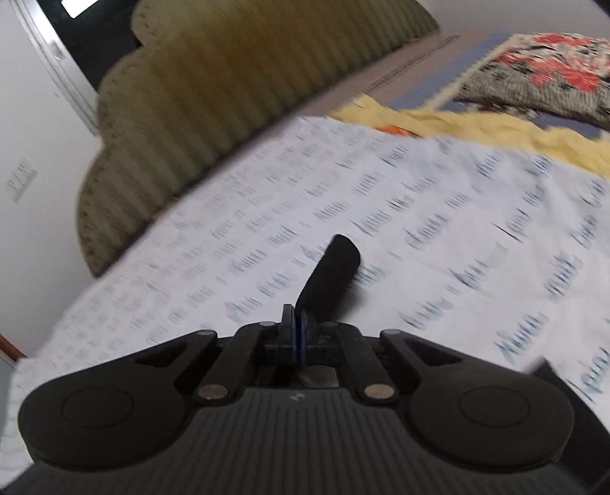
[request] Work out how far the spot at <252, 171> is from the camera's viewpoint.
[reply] About 55.7 cm
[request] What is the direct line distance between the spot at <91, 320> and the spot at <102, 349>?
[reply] About 16.1 cm
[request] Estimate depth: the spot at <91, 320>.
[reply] About 48.9 cm
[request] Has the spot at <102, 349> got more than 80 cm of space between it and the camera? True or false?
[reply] False
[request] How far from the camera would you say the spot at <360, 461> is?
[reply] About 3.6 cm
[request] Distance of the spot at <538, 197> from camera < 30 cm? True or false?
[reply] True
